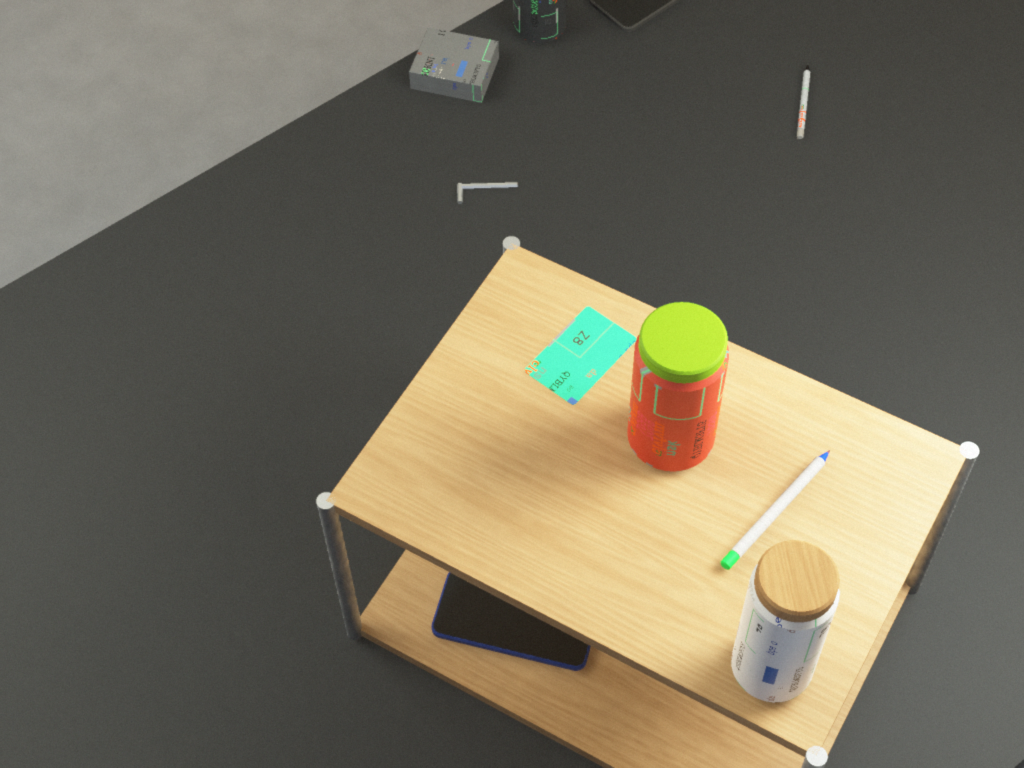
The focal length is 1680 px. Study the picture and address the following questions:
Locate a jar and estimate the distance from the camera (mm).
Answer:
(677, 386), 1232 mm

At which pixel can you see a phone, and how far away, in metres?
[502,627], 1.517 metres

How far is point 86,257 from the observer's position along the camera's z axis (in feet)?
5.828

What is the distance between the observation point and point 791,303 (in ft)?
5.682

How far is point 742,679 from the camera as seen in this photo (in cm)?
122.3

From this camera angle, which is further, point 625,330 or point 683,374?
point 625,330

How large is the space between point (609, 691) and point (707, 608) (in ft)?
0.814

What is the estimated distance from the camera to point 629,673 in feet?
4.923

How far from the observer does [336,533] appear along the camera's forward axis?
136.3 centimetres

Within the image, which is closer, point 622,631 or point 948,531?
point 622,631

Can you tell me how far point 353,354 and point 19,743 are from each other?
0.494 meters

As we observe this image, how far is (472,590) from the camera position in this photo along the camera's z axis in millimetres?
1538

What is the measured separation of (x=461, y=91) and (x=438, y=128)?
51 mm

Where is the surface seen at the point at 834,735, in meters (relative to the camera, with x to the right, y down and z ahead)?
(0.281, 0.307, 1.467)

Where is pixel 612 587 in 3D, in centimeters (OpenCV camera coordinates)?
(7.7, 15.5, 128.5)

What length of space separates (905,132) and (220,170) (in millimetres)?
754

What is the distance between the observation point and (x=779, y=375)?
4.550ft

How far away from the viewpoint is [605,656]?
4.953ft

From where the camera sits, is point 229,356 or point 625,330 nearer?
point 625,330
